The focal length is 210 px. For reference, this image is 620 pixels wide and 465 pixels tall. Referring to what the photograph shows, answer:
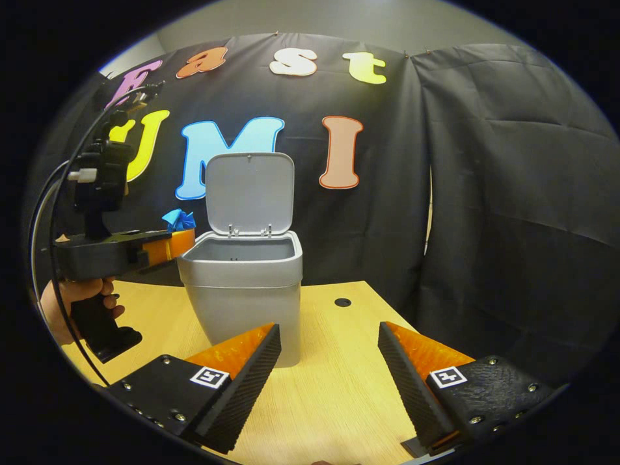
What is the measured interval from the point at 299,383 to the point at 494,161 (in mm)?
811

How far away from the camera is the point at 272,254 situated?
45.2 centimetres

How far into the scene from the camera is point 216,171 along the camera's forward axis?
14.58 inches

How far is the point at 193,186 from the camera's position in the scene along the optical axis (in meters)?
0.55

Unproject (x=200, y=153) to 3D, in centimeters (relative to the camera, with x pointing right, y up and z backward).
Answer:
(-34.2, 27.5, -52.4)

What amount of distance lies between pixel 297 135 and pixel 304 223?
326 mm

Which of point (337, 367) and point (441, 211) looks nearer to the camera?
point (337, 367)

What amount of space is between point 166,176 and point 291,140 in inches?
16.67

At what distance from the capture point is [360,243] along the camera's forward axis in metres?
0.75

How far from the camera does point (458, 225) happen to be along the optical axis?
53.8cm

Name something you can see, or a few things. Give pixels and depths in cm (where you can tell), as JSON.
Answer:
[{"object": "bin", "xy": [244, 290], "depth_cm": 26.6}, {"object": "blue paper", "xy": [178, 221]}, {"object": "light wooden table", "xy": [336, 388], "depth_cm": 26.7}]

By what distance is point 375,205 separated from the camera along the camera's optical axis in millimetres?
724

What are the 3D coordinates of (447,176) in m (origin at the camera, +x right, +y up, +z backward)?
(0.459, 0.222, -0.560)

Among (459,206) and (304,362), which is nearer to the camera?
(304,362)

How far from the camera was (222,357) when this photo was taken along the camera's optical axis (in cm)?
9.0

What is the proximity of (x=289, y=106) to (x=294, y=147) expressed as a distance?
0.562 ft

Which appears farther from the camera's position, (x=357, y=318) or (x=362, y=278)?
(x=362, y=278)

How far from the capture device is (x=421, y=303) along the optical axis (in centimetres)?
68.1
